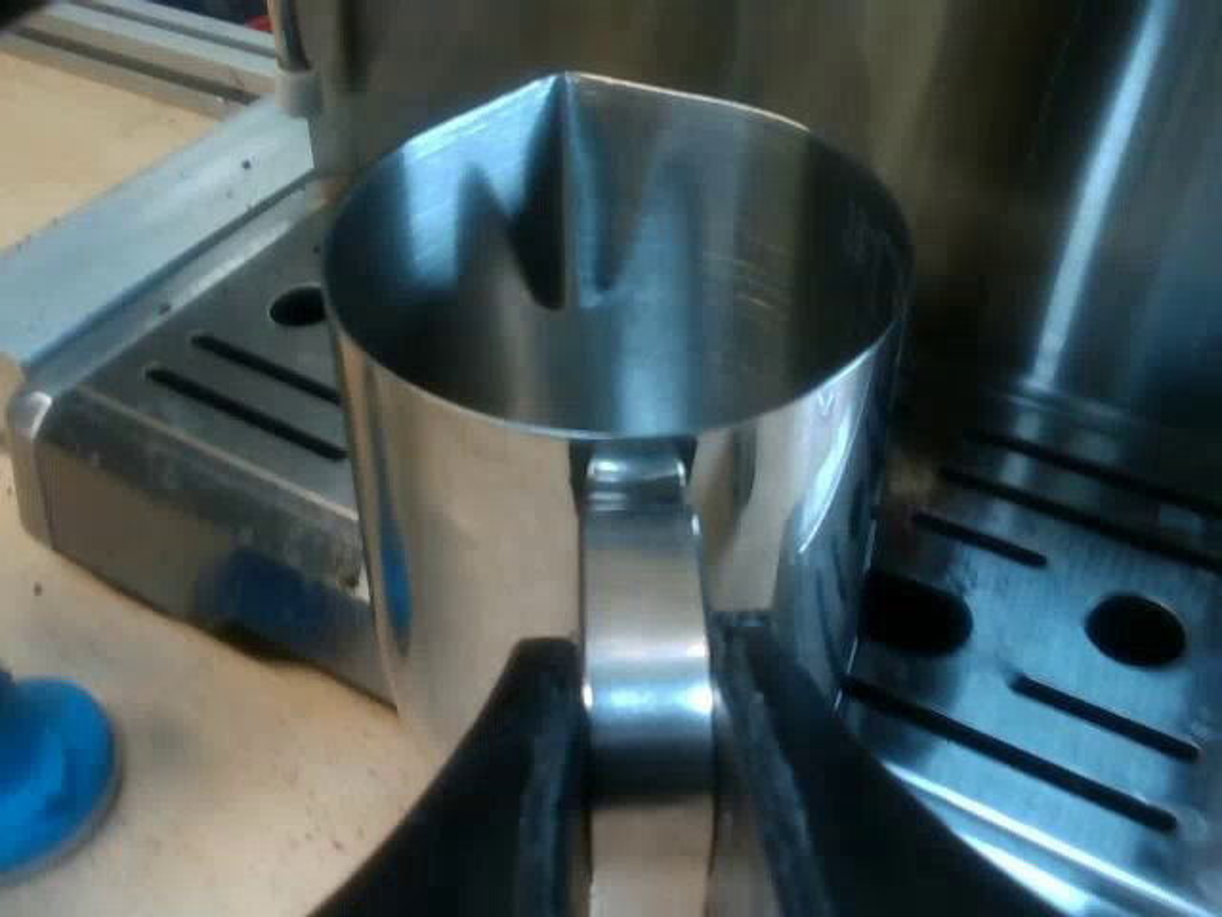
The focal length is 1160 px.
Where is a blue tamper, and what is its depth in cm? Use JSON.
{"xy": [48, 765], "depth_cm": 26.9}
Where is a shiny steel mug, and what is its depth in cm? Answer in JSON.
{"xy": [611, 363], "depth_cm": 23.3}
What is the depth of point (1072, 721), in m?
0.219
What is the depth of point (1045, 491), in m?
0.262
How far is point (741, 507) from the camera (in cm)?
15.9
